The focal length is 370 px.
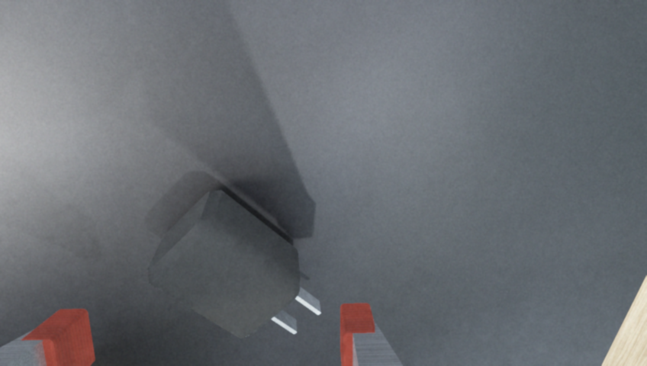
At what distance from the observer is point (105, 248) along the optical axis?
0.137m

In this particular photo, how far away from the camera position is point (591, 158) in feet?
0.469

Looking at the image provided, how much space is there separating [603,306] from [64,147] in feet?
0.777

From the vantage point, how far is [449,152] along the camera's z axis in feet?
0.443

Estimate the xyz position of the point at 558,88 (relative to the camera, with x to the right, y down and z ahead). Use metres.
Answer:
(0.081, -0.033, 0.129)

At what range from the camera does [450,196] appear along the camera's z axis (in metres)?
0.143

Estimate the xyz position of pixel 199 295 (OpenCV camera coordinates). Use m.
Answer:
(-0.039, 0.035, 0.116)

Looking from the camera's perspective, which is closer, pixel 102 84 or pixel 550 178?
pixel 102 84

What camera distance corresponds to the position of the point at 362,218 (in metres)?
0.143

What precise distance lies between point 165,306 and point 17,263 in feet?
0.177

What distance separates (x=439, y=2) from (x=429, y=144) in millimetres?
46

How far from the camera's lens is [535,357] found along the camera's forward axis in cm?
19.1

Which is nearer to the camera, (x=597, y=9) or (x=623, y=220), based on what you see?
(x=597, y=9)

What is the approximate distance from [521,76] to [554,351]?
14.7 centimetres

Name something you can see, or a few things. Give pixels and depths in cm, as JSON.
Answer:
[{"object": "charger", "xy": [230, 268], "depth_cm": 11.3}]

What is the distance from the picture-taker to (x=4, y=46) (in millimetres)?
105

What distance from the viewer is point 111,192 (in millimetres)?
128
